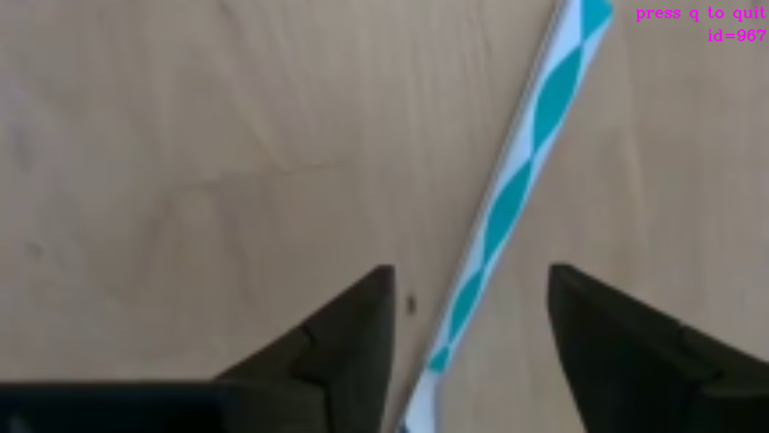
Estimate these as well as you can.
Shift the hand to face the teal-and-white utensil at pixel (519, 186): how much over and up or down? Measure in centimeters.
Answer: 1.8 centimetres right / 1.0 centimetres up
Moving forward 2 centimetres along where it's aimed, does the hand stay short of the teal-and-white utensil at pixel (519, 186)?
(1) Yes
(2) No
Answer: (1)
